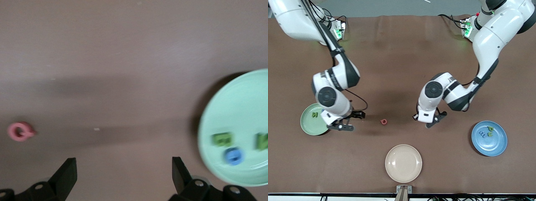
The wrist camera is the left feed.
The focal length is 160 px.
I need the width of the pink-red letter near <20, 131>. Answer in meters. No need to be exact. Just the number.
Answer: 0.04
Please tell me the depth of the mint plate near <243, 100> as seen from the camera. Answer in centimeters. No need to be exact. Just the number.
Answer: 27
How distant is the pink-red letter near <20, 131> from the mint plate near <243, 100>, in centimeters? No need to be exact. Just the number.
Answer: 38
